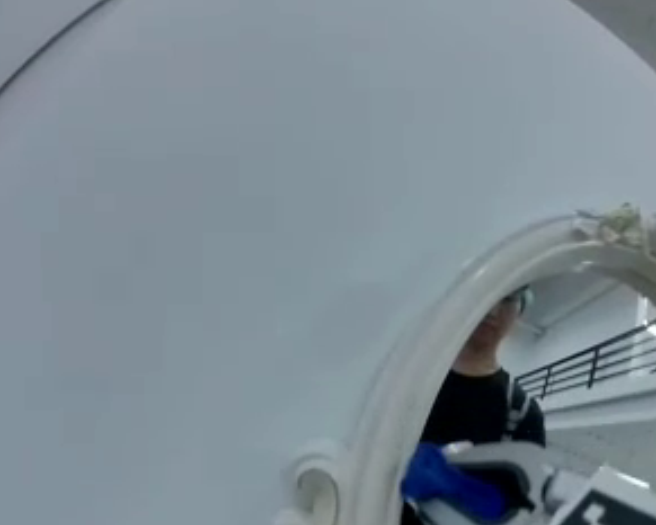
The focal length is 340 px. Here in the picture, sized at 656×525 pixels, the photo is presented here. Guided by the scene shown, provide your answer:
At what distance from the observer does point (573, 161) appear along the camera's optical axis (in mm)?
401

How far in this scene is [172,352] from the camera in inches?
11.72

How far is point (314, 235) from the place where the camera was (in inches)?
13.31

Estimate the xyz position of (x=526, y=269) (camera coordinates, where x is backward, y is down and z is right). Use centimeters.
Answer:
(-30.3, -0.3, 19.1)

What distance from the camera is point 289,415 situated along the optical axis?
26.5cm

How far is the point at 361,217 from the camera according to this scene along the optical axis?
0.346 metres

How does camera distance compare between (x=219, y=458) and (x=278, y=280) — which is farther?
(x=278, y=280)

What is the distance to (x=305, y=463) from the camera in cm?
23.5

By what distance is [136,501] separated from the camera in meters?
0.240

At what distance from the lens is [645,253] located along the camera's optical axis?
309 millimetres

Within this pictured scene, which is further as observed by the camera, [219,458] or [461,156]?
[461,156]

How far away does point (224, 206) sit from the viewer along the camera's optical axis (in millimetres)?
365

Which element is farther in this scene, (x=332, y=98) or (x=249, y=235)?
(x=332, y=98)

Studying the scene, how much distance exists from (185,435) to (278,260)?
0.173 meters

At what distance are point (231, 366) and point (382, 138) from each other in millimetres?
292

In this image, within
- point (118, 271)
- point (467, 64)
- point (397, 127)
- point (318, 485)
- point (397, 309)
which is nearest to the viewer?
point (318, 485)

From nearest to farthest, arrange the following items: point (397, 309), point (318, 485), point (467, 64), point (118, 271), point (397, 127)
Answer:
point (318, 485)
point (397, 309)
point (118, 271)
point (397, 127)
point (467, 64)

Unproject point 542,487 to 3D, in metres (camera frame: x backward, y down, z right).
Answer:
(-0.162, 0.147, 0.140)

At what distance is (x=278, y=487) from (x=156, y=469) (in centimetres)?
10.8

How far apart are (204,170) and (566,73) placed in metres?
0.615

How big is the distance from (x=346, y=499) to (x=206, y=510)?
0.396 ft

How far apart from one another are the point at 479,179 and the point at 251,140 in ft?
0.840

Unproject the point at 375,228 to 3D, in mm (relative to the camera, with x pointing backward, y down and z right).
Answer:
(-339, -33, 45)
